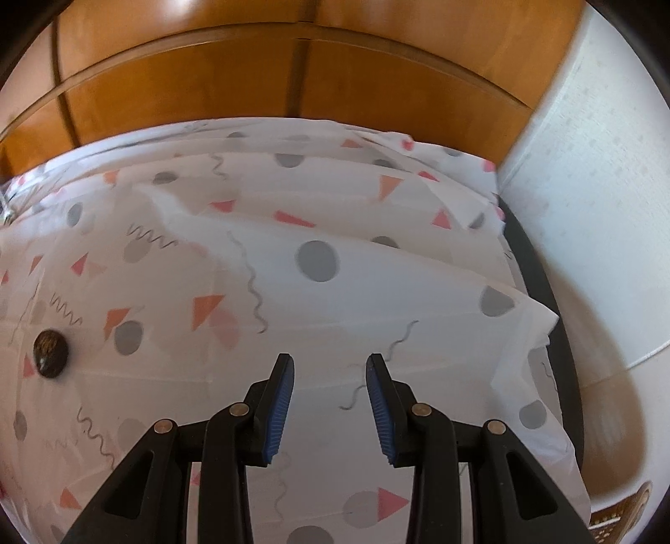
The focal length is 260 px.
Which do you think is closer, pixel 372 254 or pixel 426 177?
pixel 372 254

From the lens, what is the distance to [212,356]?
163mm

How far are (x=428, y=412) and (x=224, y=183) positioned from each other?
251mm

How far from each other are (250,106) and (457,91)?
0.978 ft

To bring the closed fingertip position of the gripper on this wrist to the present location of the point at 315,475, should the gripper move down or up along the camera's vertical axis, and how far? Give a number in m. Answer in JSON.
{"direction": "down", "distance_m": 0.083}

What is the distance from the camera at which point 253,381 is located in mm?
161

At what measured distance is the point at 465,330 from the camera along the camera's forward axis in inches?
6.96

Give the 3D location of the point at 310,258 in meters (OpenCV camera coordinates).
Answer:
(-0.014, -0.023, 0.183)

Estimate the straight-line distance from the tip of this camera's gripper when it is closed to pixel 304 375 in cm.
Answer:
4.8

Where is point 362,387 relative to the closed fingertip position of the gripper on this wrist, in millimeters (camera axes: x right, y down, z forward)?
(22, 31, 41)

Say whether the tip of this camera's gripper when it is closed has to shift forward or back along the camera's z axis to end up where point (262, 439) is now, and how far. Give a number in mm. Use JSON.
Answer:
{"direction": "back", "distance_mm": 63}

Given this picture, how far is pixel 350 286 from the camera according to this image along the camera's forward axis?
184 mm

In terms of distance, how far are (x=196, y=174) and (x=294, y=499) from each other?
294mm

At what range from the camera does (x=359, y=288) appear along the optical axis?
0.602 feet

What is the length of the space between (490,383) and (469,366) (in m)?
0.028

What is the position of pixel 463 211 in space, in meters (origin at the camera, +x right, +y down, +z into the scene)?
(0.154, -0.093, 0.258)

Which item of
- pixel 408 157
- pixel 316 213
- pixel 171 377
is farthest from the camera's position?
pixel 408 157

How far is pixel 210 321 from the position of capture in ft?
0.577

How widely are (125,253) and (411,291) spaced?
10.10 inches

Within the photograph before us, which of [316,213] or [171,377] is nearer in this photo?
[171,377]

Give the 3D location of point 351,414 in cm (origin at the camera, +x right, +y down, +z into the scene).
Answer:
(1.5, 8.4, 16.1)

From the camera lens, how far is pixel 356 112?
298 millimetres

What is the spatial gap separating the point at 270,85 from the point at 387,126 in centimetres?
17.8

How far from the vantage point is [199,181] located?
21.8 centimetres

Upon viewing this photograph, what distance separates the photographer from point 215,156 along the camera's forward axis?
215 millimetres

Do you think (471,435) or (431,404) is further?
(431,404)

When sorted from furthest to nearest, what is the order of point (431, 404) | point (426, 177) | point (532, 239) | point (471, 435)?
point (532, 239) → point (426, 177) → point (431, 404) → point (471, 435)
